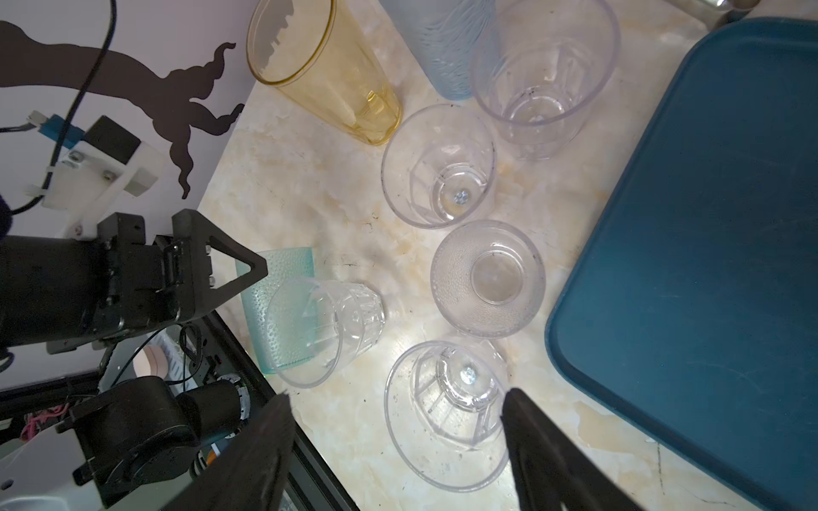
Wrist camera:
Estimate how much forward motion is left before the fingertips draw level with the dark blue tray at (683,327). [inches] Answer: That'd be 3.8 inches.
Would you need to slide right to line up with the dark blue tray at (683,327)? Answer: yes
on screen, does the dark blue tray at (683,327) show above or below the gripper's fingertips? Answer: The dark blue tray at (683,327) appears above the gripper's fingertips in the 2D image.
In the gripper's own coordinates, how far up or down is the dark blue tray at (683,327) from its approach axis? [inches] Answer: You'd move 2.0 inches down.
